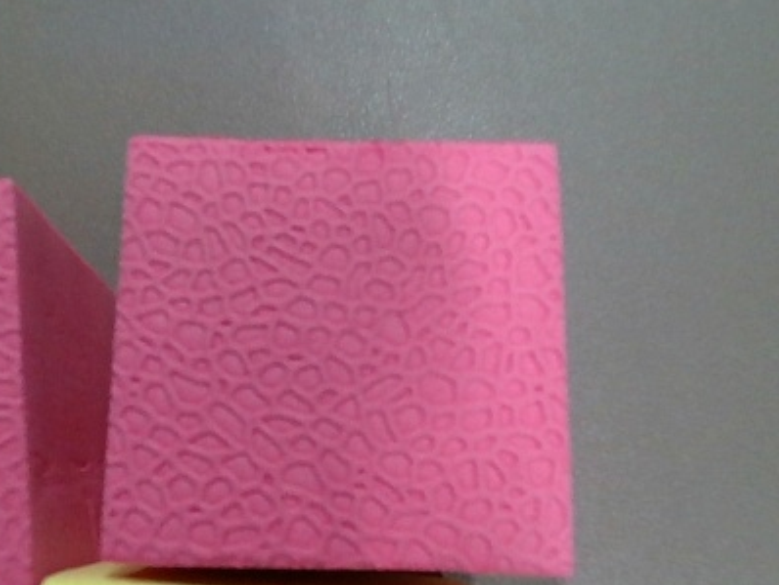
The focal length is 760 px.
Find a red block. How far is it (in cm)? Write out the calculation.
Position in the image: (345, 355)
Endpoints: (115, 353), (567, 360)
Size in pixels = sqrt((567 - 115)**2 + (360 - 353)**2) = 452 px
True size ~ 6.0 cm
Depth = focal length * true size / size in pixels = 760 * 6.0 / 452 = 10.1 cm
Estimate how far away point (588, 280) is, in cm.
16.6
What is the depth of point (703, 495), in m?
0.157
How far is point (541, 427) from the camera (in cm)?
9.8
